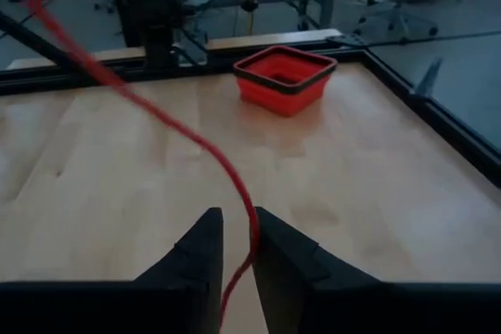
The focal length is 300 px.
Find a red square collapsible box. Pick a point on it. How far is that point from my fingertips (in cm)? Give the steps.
Where the fingertips would meet: at (235, 219), depth ≈ 10.9 cm
Red square collapsible box: at (291, 65), depth ≈ 49.1 cm
Forward = object depth − fingertip depth = 49.1 − 10.9 = 38.2 cm
Right of the fingertips ≈ 12.9 cm
Down from the fingertips ≈ -18.7 cm
Straight-line distance = √(forward² + right² + down²) = √(38.2² + 12.9² + (-18.7)²) = 44.4 cm
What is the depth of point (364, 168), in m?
0.342
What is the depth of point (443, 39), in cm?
259.9
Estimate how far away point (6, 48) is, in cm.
300.2
